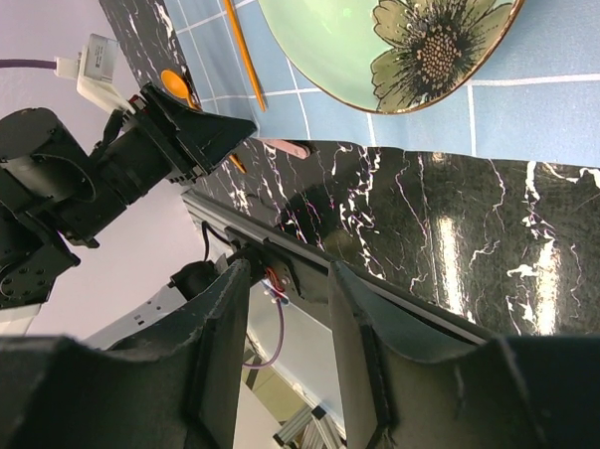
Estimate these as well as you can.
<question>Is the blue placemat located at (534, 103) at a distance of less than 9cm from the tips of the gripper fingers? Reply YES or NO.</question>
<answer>NO</answer>
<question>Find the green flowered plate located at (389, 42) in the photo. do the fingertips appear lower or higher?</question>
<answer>Lower</answer>
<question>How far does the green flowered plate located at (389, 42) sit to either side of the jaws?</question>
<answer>Right by 6.2cm</answer>
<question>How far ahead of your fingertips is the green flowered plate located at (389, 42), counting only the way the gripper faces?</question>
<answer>15.3cm</answer>
